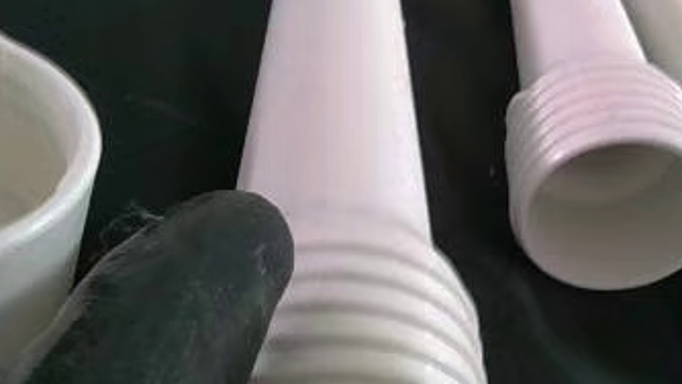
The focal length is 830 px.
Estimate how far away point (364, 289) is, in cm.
11.9
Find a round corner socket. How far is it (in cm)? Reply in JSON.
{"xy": [576, 146], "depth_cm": 20.0}
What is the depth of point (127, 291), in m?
0.07
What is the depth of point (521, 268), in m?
0.22
